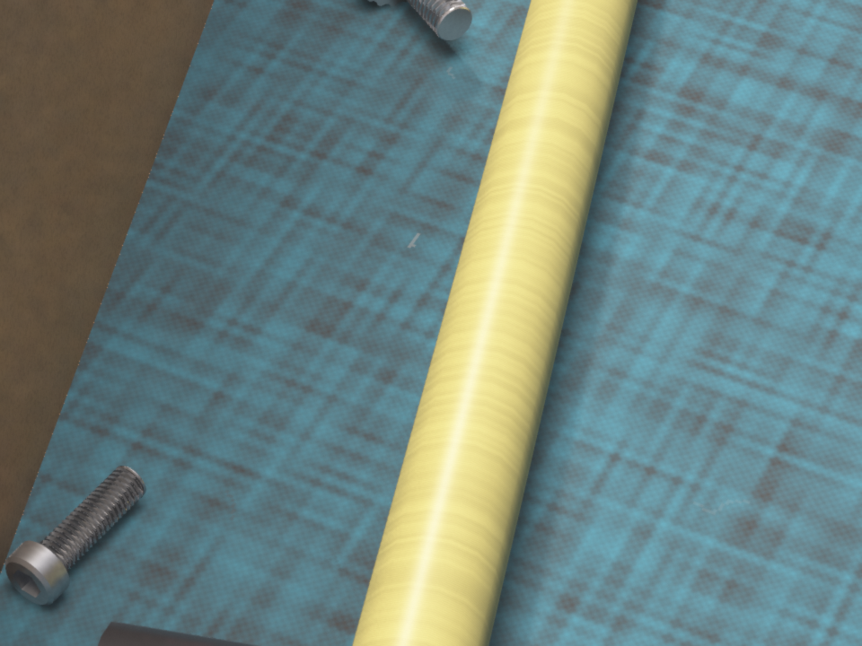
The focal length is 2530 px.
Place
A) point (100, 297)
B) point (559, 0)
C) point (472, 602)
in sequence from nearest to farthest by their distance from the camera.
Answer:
point (472, 602) < point (100, 297) < point (559, 0)

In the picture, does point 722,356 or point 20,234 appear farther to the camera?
point 722,356

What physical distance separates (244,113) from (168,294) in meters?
0.062

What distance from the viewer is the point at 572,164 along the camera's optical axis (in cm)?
55.1

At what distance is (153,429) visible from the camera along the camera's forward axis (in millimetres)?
528

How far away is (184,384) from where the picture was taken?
537 millimetres

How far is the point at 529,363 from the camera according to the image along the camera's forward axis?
51.1cm

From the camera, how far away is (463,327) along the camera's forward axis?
0.515 meters

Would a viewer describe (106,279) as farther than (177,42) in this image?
No

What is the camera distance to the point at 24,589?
0.495 metres

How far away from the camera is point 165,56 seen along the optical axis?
583 mm

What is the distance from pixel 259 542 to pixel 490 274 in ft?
0.241

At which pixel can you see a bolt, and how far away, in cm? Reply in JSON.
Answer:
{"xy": [72, 538], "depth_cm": 49.6}

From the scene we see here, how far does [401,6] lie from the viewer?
625 mm

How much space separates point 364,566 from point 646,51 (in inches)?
6.76

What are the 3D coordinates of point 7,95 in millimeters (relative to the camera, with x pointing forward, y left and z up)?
(465, 78, 42)

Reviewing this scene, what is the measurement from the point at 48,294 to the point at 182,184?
0.255 feet

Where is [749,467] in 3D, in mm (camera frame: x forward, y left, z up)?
(521, -65, -30)
